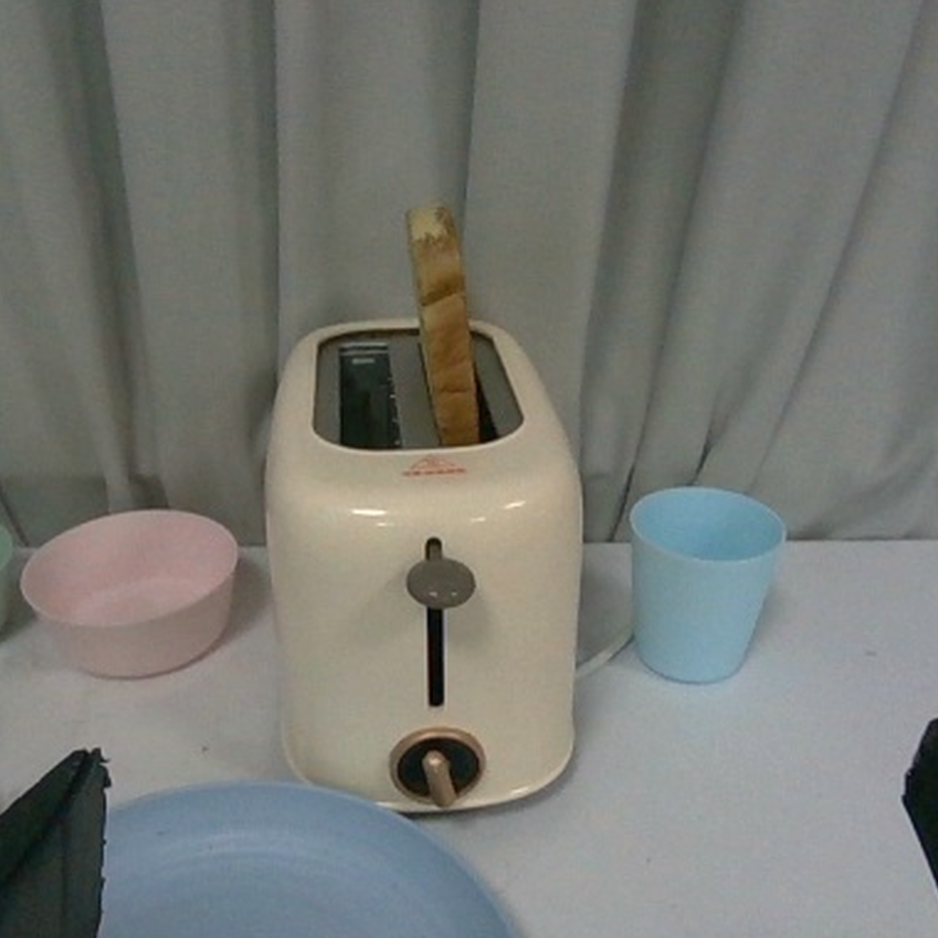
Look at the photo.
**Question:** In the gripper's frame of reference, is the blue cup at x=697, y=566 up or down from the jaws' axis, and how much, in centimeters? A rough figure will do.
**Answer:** Move 18 centimeters down.

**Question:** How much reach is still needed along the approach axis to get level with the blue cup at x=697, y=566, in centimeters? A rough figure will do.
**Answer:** The blue cup at x=697, y=566 is 32 centimeters ahead.

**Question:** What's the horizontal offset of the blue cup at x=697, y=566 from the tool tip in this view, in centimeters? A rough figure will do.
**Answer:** 14 centimeters right, more or less.

